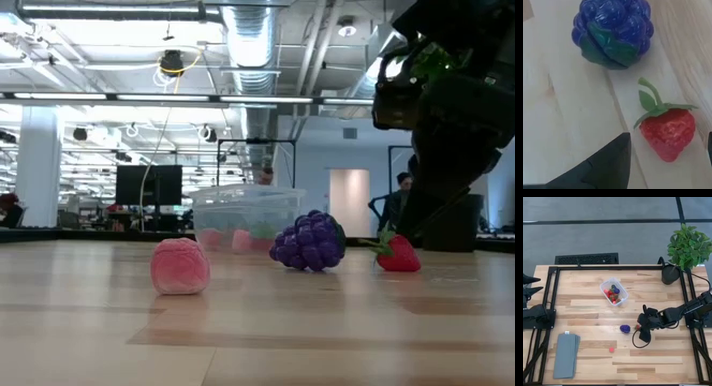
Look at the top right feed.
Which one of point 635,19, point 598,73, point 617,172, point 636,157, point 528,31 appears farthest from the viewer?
point 528,31

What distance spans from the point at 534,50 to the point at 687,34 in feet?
0.394

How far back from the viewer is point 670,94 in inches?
5.65

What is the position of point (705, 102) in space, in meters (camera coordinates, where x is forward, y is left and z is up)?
(0.136, -0.059, -0.005)

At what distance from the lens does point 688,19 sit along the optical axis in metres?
0.151

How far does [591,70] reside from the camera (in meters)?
0.164

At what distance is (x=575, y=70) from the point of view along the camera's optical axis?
0.168m

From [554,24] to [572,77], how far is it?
49 millimetres

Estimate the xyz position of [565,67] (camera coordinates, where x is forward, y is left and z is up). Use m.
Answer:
(0.171, 0.039, 0.021)

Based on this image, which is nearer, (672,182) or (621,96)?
(672,182)

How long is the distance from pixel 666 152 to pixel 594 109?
2.48 inches

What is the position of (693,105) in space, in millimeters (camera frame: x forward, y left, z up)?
(135, -51, -7)

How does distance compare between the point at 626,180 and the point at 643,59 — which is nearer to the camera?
the point at 626,180

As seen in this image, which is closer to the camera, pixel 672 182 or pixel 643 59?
pixel 672 182

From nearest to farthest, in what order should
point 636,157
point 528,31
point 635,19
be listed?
point 635,19 < point 636,157 < point 528,31

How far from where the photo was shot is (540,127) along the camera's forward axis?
0.166 m

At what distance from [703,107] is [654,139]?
4.4 cm

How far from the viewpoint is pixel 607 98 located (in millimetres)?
156

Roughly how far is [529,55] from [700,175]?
0.157 m

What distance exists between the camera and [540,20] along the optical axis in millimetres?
187

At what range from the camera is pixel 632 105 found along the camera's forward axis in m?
0.150

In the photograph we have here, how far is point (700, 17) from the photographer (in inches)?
5.85
